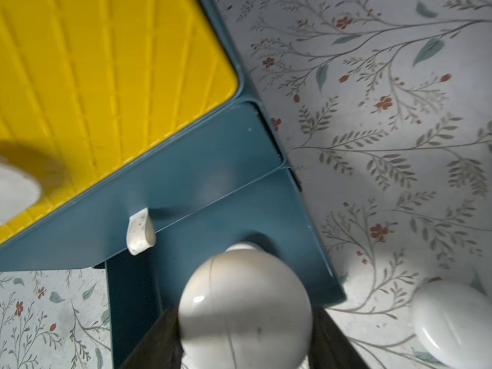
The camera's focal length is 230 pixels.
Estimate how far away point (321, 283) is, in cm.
19.8
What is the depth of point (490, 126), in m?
0.184
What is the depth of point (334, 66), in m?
0.249
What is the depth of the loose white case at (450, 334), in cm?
14.0
